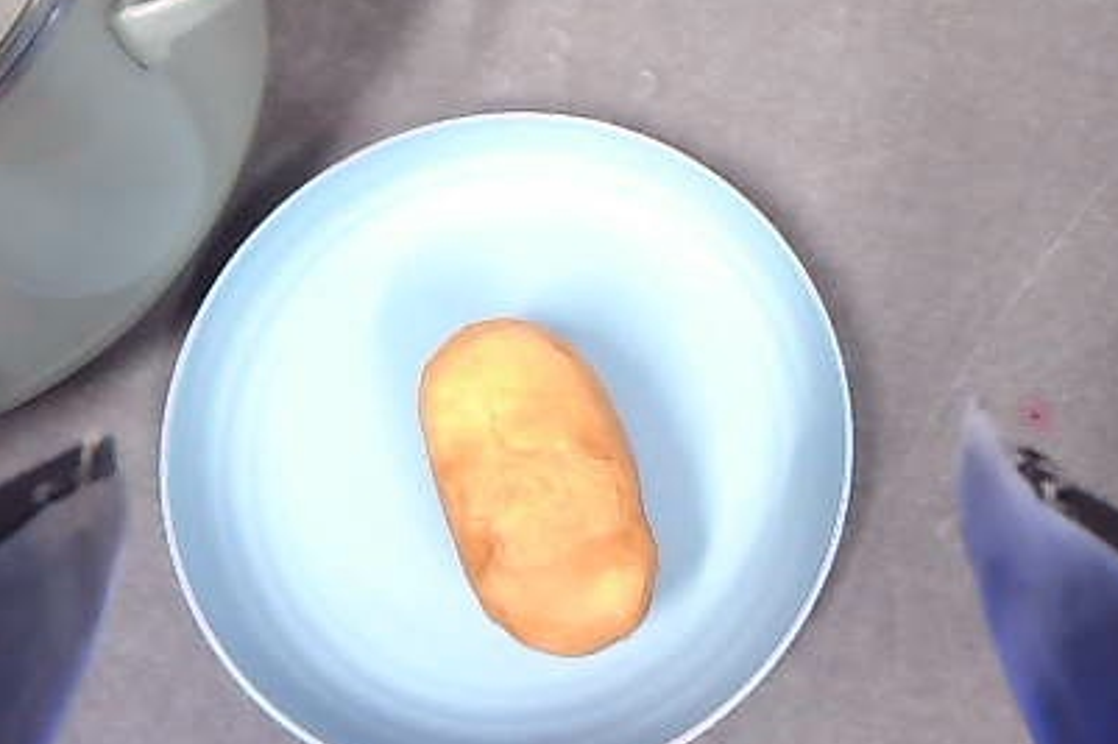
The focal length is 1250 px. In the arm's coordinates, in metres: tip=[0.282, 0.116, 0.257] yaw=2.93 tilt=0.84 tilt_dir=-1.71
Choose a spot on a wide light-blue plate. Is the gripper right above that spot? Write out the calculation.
Wide light-blue plate: at (308, 539)
Going straight down, the gripper lands at: (610, 712)
Error right in the picture: about -0.088 m
Error up in the picture: about 0.049 m
Picture right, in the arm's axes = (cos(yaw), sin(yaw)) = (cos(2.93), sin(2.93)) = (-0.978, 0.210)
Picture up, in the arm's axes = (-sin(yaw), cos(yaw)) = (-0.210, -0.978)
Move = error right * picture right + error up * picture up = -0.088 * (-0.978, 0.210) + 0.049 * (-0.210, -0.978) = (0.076, -0.066) m
New position = tip + move = (0.282, 0.116) + (0.076, -0.066) = (0.358, 0.050) m
Length of the move = sqrt(0.076^2 + (-0.066)^2) = 0.101 m
Lined up (within 0.02 m)? 0.101 >= 0.02, so no
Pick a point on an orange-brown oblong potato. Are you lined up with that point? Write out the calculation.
Orange-brown oblong potato: at (533, 486)
Going straight down, the gripper lands at: (610, 712)
Error right in the picture: about -0.017 m
Error up in the picture: about 0.050 m
Picture right, in the arm's axes = (cos(yaw), sin(yaw)) = (cos(2.93), sin(2.93)) = (-0.978, 0.210)
Picture up, in the arm's axes = (-sin(yaw), cos(yaw)) = (-0.210, -0.978)
Move = error right * picture right + error up * picture up = -0.017 * (-0.978, 0.210) + 0.050 * (-0.210, -0.978) = (0.006, -0.052) m
New position = tip + move = (0.282, 0.116) + (0.006, -0.052) = (0.288, 0.064) m
Length of the move = sqrt(0.006^2 + (-0.052)^2) = 0.052 m
Lined up (within 0.02 m)? 0.052 >= 0.02, so no
